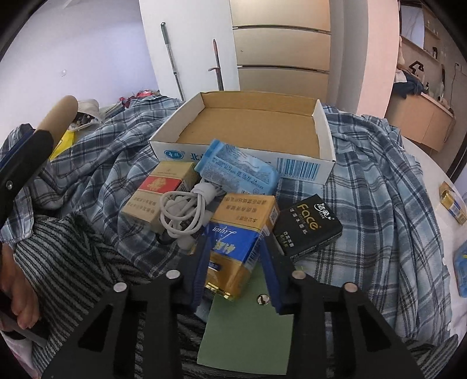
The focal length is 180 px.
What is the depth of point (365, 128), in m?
0.22
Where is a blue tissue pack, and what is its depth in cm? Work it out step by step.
Pixel: (224, 165)
Endpoints: (203, 155), (274, 192)
Size in pixels = sqrt((274 - 203)^2 + (192 - 155)^2) = 80 px
Real size: about 7.9 cm
Depth = focal length * real size / size in pixels = 180 * 7.9 / 80 = 17.8 cm
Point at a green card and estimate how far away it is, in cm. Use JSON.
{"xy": [247, 337], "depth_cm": 8.9}
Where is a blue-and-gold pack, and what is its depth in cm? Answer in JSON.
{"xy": [244, 217], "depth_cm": 13.7}
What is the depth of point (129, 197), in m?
0.20
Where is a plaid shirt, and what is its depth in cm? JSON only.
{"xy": [367, 190], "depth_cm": 18.1}
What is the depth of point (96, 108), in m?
0.35
